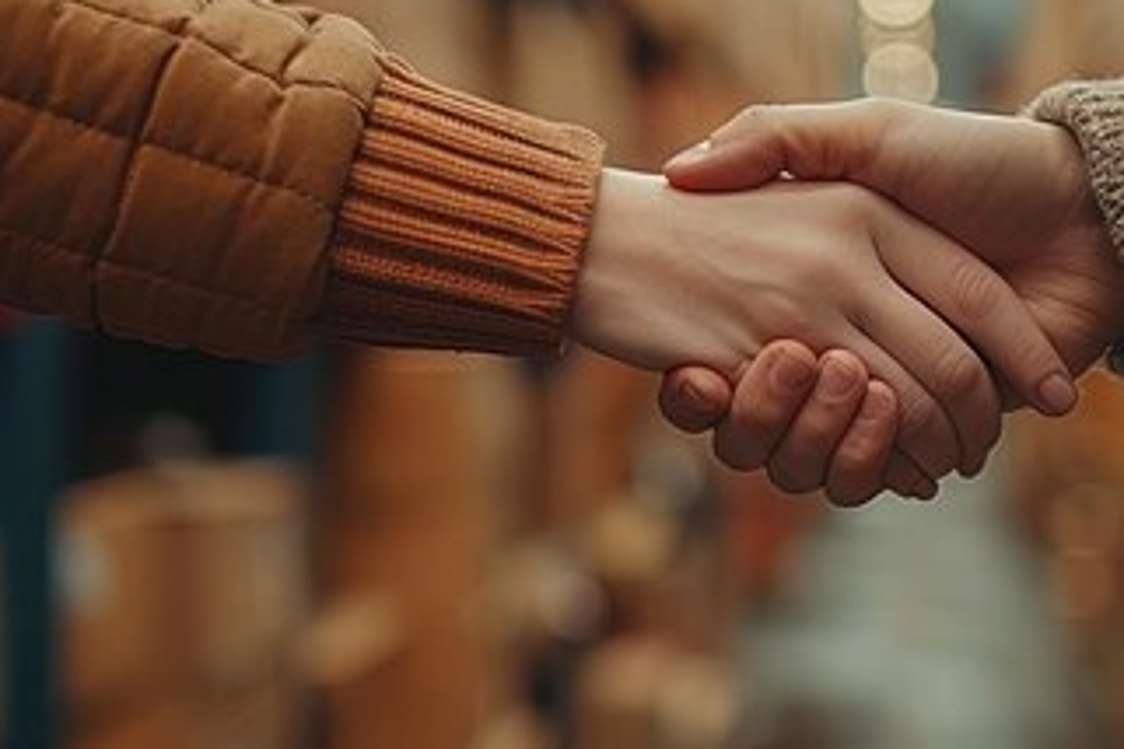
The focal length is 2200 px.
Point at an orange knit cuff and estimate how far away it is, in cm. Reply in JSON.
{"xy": [460, 222], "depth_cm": 73.5}
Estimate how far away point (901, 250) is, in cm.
82.1
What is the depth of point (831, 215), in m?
0.820
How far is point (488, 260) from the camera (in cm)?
74.6
